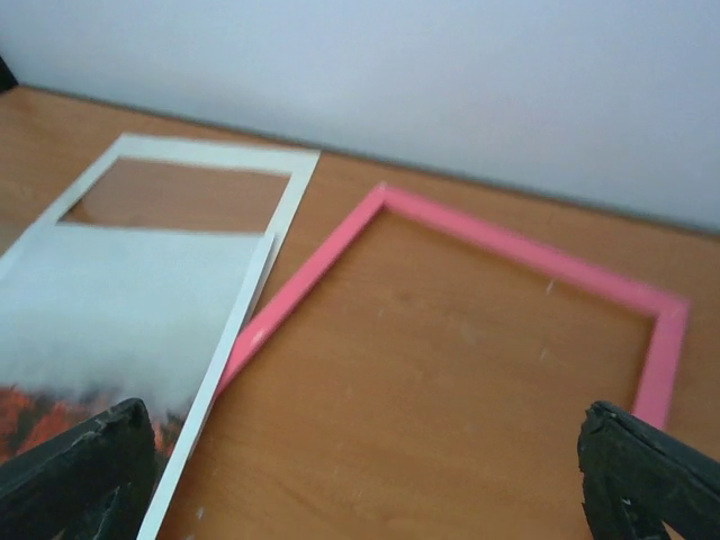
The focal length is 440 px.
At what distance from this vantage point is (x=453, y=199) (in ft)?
1.73

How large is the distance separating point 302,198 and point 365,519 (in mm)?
355

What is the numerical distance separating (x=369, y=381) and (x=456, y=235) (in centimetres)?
19.3

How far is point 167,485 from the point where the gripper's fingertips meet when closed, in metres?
0.27

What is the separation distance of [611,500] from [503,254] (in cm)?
39.9

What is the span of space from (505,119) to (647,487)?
487 millimetres

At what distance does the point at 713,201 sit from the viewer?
477 millimetres

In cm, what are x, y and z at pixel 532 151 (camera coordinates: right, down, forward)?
(20.3, -13.7, 51.4)

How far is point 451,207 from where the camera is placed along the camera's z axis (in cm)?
51.9

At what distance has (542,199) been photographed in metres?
0.52

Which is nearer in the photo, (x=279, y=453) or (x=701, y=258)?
(x=279, y=453)

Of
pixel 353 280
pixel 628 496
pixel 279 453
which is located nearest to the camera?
pixel 628 496

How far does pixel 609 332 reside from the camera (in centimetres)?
40.4

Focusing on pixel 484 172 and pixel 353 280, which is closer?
pixel 353 280

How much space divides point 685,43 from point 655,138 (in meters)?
0.10

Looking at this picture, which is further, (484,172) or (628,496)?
(484,172)

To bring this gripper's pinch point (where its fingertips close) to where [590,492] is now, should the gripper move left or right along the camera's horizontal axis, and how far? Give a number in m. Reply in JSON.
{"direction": "right", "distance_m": 0.046}

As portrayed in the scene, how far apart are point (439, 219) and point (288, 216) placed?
175 millimetres

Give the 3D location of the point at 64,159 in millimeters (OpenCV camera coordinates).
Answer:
(-412, -152, 609)

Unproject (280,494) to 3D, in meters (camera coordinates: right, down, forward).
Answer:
(-0.059, 0.170, 0.329)

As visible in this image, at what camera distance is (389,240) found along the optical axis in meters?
0.49

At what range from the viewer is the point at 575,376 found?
1.245 feet

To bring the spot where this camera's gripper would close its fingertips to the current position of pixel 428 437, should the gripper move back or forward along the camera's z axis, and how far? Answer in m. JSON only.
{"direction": "forward", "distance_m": 0.256}

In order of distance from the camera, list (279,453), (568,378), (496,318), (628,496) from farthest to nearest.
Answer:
(496,318) > (568,378) > (279,453) > (628,496)

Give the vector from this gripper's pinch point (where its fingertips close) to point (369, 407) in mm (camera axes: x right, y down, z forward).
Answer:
(7, 85, 273)

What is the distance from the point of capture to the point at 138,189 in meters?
0.56

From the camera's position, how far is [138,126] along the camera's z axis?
0.65 meters
